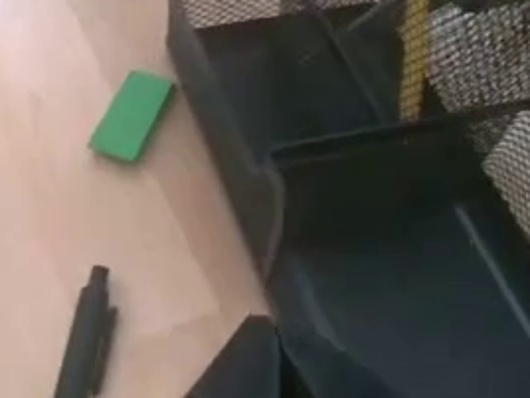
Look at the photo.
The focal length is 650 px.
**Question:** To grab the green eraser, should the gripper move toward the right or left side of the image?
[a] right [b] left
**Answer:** b

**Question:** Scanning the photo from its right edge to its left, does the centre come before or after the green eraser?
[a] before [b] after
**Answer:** a

